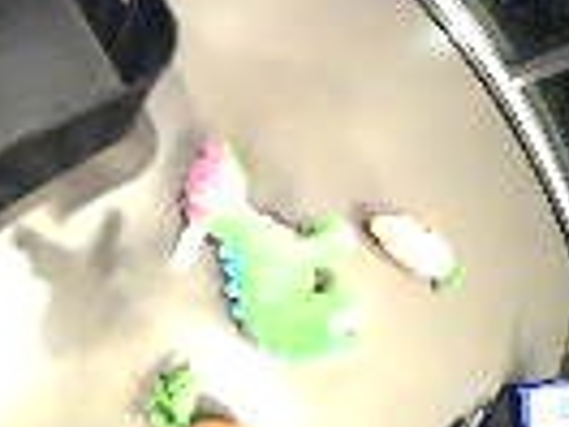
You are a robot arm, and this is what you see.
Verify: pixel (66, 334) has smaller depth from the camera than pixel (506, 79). yes
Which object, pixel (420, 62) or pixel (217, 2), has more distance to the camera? pixel (420, 62)
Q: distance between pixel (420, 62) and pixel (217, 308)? 546 millimetres
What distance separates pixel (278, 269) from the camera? 294 millimetres
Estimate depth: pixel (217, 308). 325 millimetres
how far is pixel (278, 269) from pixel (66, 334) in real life 211 millimetres
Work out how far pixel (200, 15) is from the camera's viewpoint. 347 millimetres
